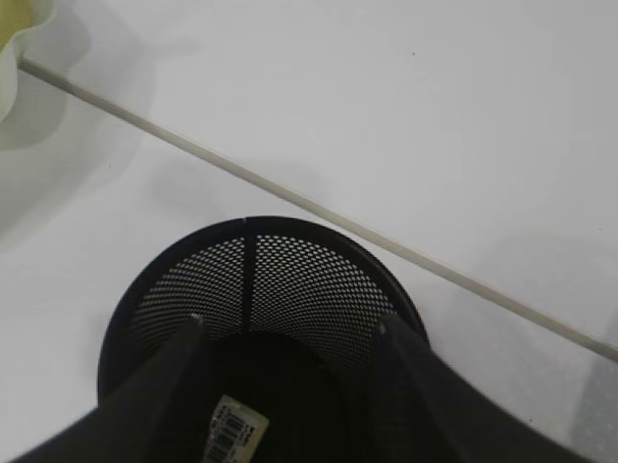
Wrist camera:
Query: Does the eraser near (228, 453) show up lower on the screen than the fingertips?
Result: Yes.
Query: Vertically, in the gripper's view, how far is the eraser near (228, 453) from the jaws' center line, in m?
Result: Down by 0.086 metres.
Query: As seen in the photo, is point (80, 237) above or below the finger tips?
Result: Above.
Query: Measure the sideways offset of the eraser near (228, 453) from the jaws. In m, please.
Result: Left by 0.023 metres.
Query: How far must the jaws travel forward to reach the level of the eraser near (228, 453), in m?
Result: ~0.041 metres.
